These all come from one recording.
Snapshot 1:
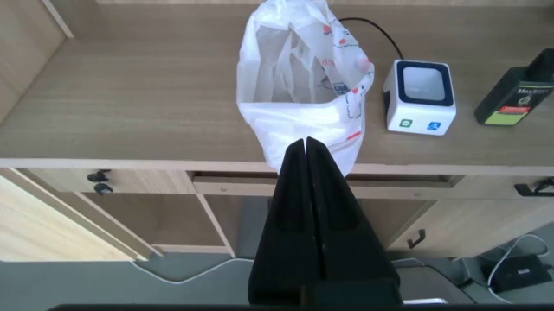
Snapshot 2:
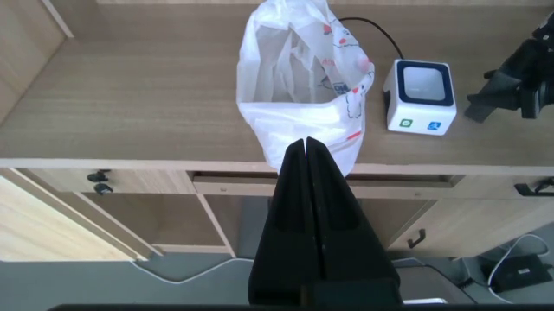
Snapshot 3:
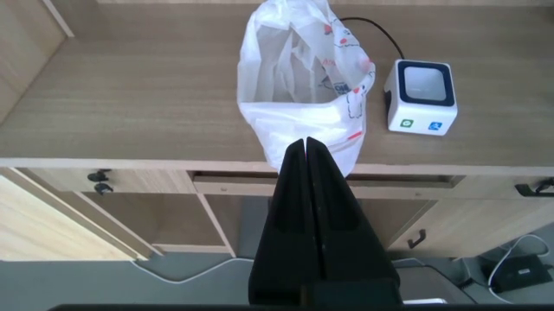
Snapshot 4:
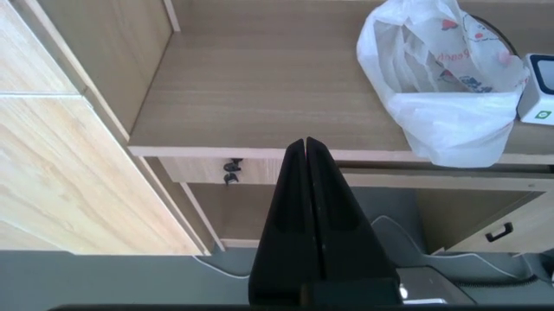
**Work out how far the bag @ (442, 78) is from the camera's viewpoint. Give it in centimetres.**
55.5 cm.

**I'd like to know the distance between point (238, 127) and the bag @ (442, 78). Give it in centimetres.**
41.1 cm.

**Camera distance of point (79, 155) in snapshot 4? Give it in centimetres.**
48.6 cm.

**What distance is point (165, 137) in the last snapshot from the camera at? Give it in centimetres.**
47.6 cm.

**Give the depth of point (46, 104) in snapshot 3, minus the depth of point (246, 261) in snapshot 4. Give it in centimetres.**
-54.7 cm.

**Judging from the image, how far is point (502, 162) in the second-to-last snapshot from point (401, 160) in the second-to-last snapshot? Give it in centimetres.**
16.5 cm.

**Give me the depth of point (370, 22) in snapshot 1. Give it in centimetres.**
65.8 cm.

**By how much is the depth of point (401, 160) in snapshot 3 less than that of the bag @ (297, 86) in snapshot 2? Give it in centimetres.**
8.7 cm.

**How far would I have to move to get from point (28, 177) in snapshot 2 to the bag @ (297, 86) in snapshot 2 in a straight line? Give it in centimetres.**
55.1 cm.

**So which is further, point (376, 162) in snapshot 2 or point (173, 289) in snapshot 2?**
Point (173, 289) in snapshot 2.

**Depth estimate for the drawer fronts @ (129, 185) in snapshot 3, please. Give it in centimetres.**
54.9 cm.

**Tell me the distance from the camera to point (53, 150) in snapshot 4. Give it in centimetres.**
47.3 cm.

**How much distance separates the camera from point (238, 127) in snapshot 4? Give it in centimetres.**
48.9 cm.

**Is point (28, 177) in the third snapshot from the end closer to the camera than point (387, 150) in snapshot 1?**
No.

